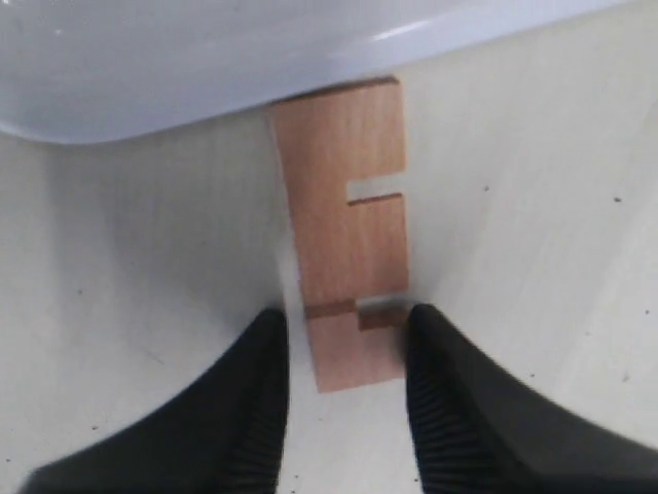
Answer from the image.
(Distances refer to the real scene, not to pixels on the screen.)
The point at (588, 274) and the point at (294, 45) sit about 91 millimeters from each other.
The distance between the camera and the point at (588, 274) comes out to 126 millimeters.
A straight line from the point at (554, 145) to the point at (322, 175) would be 50 millimeters long.
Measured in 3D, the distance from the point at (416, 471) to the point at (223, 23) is 136 millimeters.
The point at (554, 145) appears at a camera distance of 108 millimeters.
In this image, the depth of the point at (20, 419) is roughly 127 millimeters.
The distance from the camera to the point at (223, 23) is 86 millimeters.
